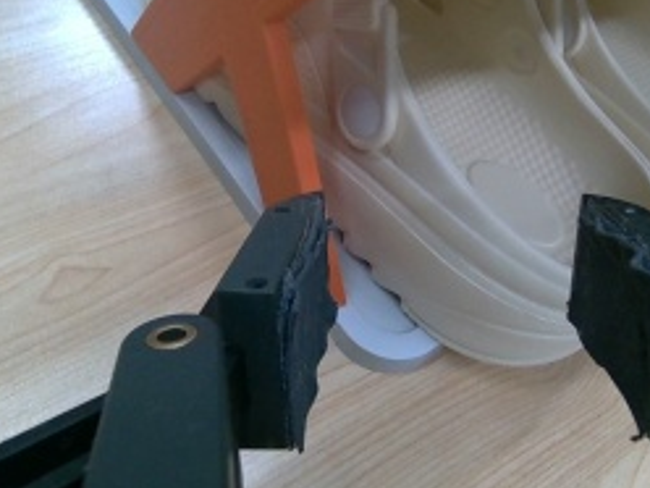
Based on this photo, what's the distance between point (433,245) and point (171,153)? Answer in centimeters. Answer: 11.7 centimeters.
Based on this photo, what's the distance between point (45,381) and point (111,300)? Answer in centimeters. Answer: 3.0 centimeters.
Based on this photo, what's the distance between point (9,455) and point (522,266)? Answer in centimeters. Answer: 12.4 centimeters.
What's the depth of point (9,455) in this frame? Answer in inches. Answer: 2.7 inches.
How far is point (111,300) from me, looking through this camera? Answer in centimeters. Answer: 19.5 centimeters.
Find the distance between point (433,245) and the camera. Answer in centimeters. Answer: 16.6 centimeters.
